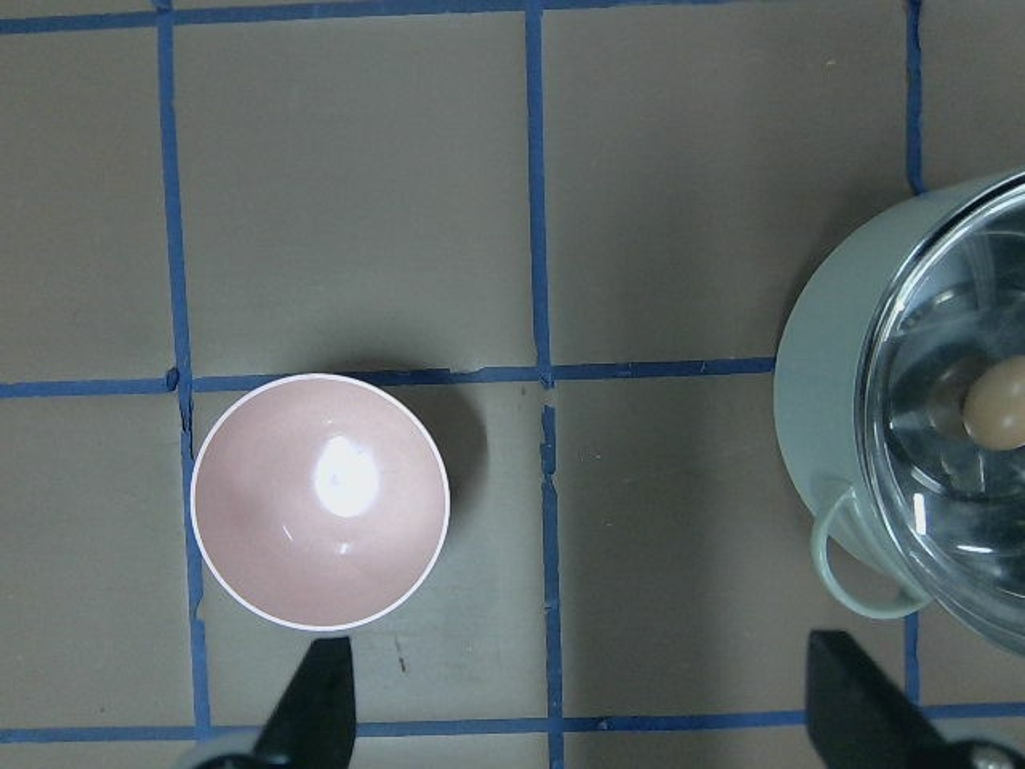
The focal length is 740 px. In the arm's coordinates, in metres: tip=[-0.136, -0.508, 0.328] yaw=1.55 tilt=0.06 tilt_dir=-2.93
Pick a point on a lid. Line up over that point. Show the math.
Lid: at (940, 409)
Spot straight below the gripper: (543, 451)
Offset right in the image ≈ 0.214 m
Offset up in the image ≈ 0.032 m
Image right, in the arm's axes = (cos(yaw), sin(yaw)) = (cos(1.55), sin(1.55)) = (0.021, 1.000)
Image up, in the arm's axes = (-sin(yaw), cos(yaw)) = (-1.000, 0.021)
Move = offset right * image right + offset up * image up = 0.214 * (0.021, 1.000) + 0.032 * (-1.000, 0.021) = (-0.028, 0.215) m
New position = tip + move = (-0.136, -0.508) + (-0.028, 0.215) = (-0.164, -0.293) m
Length of the move = sqrt((-0.028)^2 + 0.215^2) = 0.217 m
Lined up before moving (within 0.02 m)? 0.217 >= 0.02, so no
